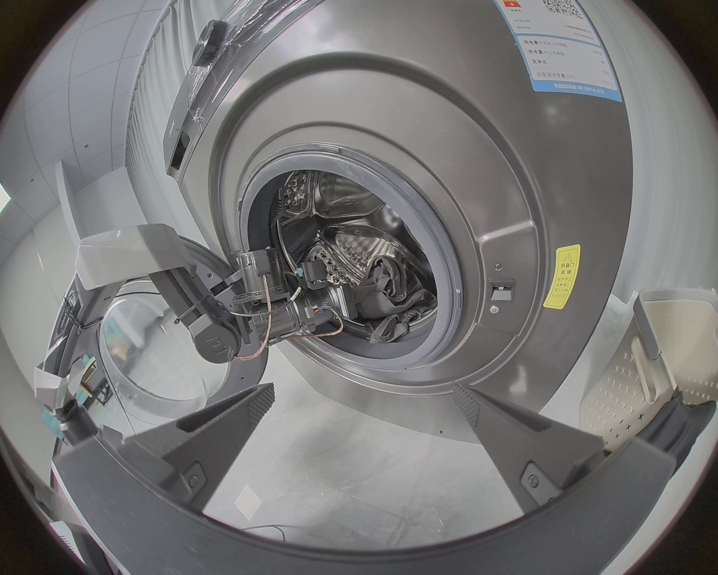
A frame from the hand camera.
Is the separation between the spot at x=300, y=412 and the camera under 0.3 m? no
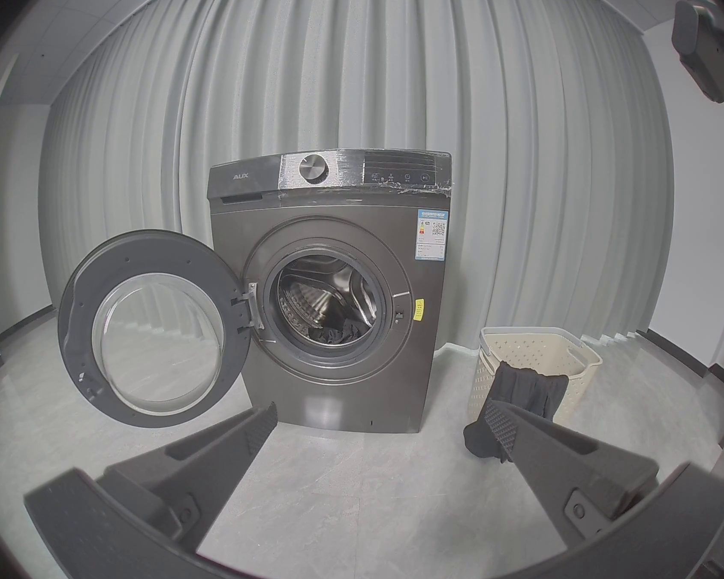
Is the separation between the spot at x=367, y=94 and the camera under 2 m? yes
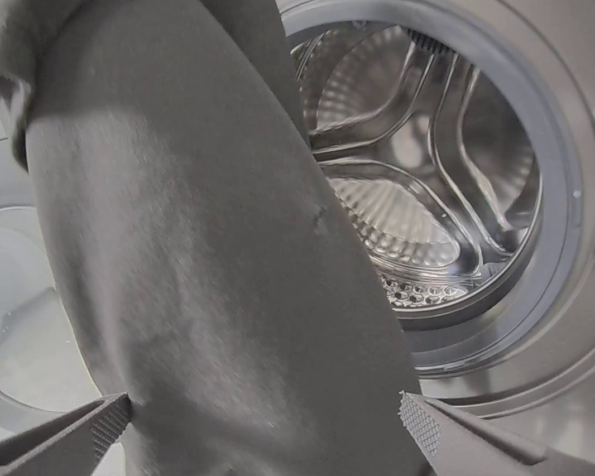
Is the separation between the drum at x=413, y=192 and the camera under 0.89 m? yes
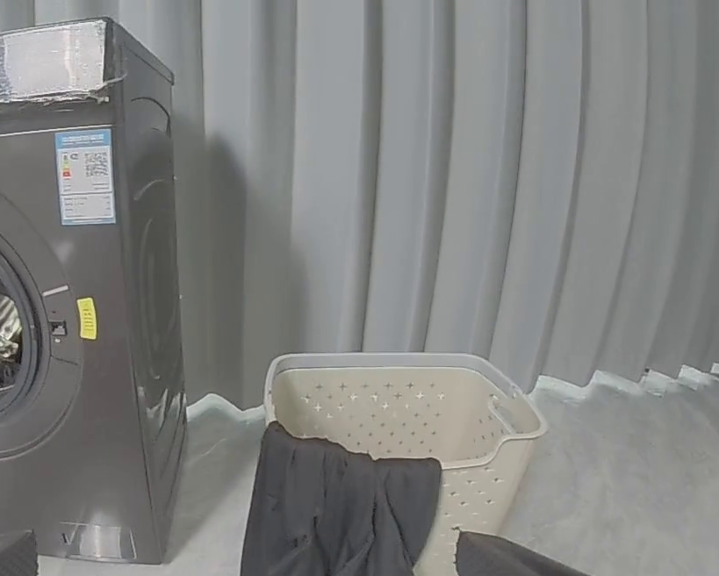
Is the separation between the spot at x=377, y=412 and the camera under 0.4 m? no
